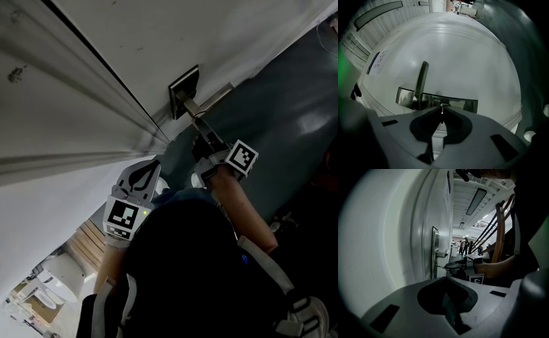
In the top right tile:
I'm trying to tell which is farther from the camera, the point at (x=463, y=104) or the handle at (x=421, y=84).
point at (x=463, y=104)
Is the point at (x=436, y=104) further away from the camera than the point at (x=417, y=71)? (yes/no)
No
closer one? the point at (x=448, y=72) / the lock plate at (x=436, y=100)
lock plate at (x=436, y=100)
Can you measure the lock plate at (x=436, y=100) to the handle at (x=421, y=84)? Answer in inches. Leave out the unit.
3.0
